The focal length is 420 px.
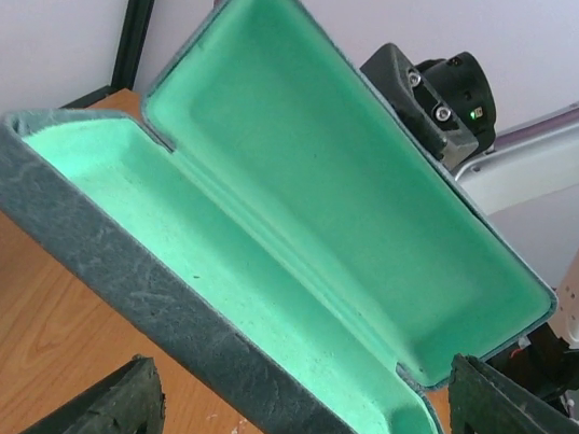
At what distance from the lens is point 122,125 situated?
0.431 feet

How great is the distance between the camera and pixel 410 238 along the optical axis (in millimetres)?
164

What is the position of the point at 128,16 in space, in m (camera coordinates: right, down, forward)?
(-0.269, -0.336, 0.717)

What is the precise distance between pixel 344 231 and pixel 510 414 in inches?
4.13

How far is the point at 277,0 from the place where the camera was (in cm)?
13.4

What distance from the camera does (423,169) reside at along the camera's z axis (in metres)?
0.15

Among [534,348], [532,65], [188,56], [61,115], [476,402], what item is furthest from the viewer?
[532,65]

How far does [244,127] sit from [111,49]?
0.69 m

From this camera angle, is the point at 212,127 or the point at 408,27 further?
the point at 408,27

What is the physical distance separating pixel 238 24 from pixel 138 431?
0.395 feet

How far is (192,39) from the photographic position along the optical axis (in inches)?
5.33

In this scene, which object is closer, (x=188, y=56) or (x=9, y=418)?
(x=188, y=56)

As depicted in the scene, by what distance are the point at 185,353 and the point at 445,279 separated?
110mm

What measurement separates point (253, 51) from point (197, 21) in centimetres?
65.6

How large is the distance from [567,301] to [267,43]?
0.49 m

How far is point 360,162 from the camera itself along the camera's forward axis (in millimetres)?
155

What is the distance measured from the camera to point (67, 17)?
576mm

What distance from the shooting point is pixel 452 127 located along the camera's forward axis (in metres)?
0.20

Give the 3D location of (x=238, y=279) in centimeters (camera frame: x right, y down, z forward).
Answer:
(-1.8, 2.2, 15.0)

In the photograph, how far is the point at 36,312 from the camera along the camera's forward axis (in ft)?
1.26

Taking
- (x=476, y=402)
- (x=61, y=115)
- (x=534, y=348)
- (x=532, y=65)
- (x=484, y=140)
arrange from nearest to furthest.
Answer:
(x=476, y=402) < (x=61, y=115) < (x=484, y=140) < (x=534, y=348) < (x=532, y=65)

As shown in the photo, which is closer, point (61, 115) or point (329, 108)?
point (61, 115)

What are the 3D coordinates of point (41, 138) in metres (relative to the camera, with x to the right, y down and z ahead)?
(-0.058, -0.018, 0.100)
